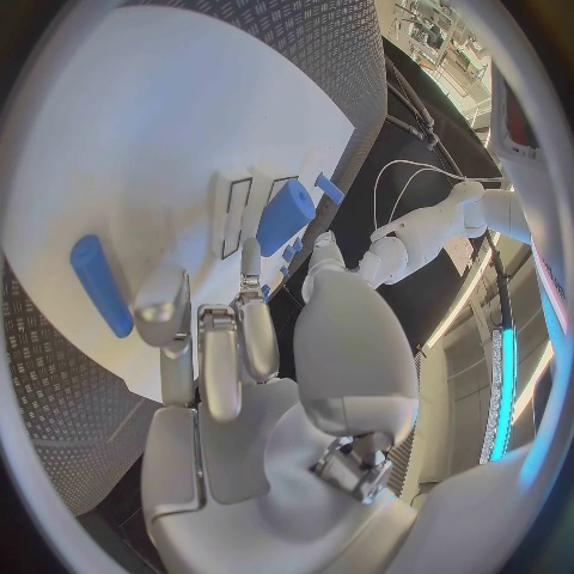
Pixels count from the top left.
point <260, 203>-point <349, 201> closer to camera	point <260, 203>
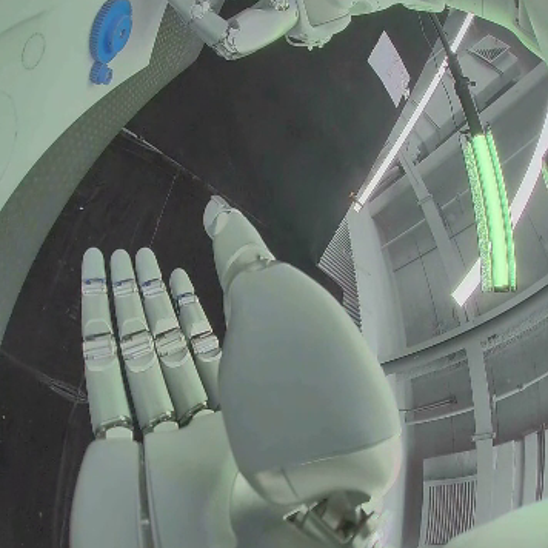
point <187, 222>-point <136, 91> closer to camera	point <136, 91>
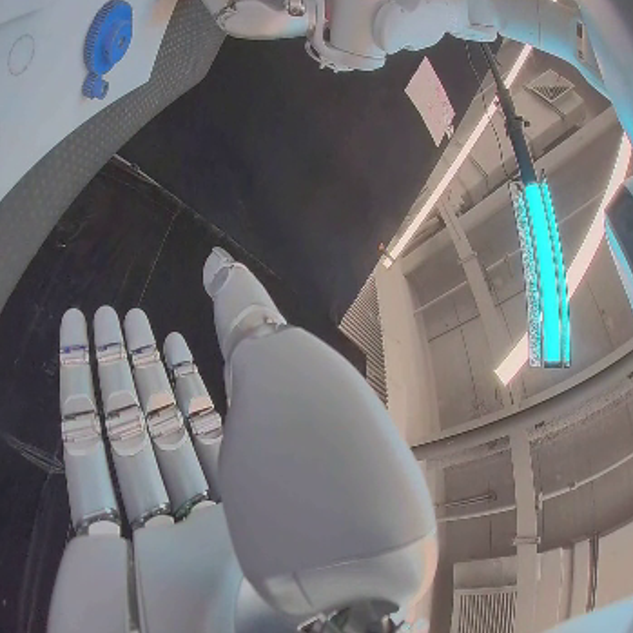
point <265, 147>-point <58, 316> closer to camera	point <58, 316>
